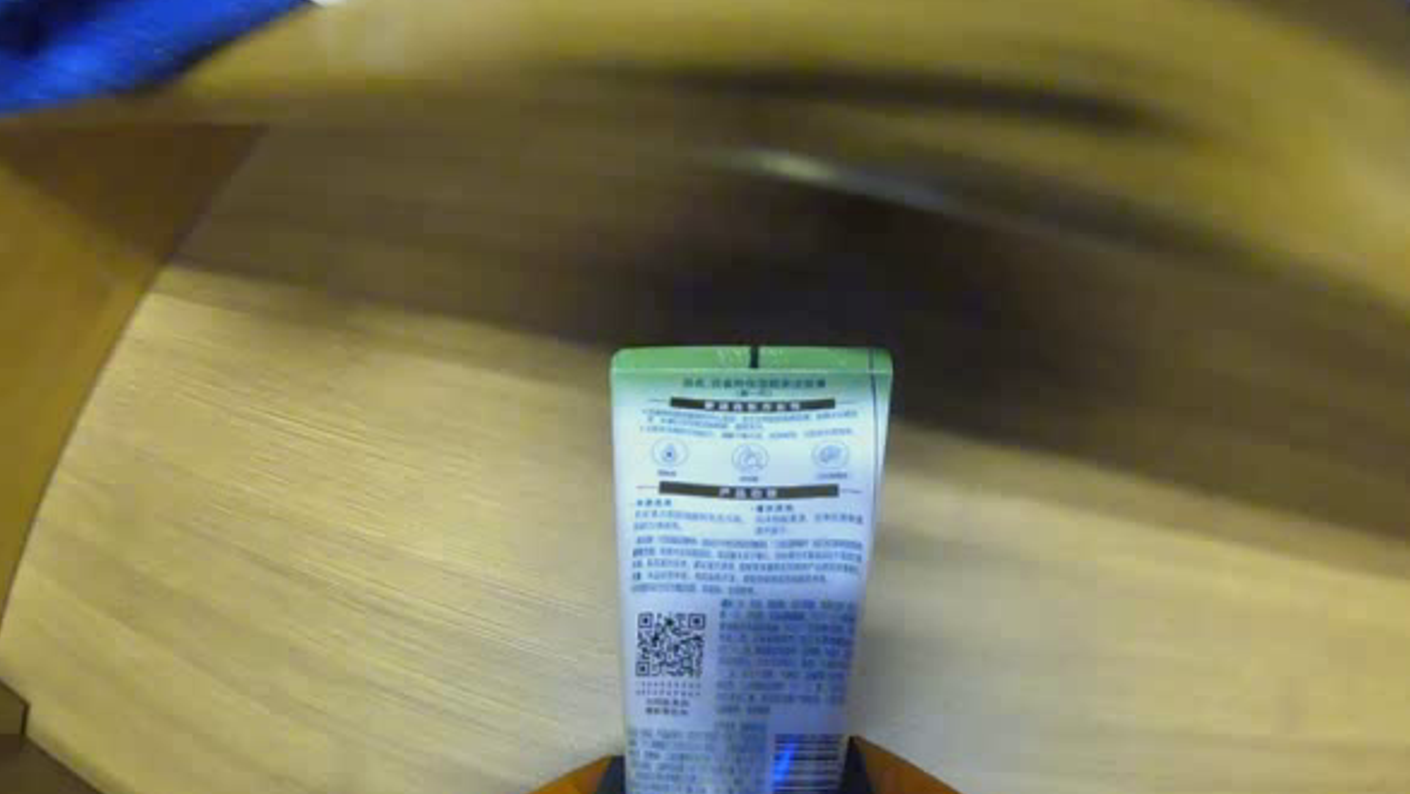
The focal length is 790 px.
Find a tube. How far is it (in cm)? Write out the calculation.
Location: (751, 621)
Edges: (626, 684), (850, 684)
Apparent size = 850 - 626 = 224 px
Physical size ≈ 3.3 cm
Depth = focal length × physical size / apparent size = 790 × 3.3 / 224 = 11.6 cm
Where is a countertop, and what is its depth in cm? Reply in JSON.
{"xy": [999, 63], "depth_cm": 11.7}
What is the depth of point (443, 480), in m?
0.19
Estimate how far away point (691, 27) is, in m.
0.12
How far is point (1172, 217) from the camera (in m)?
0.10
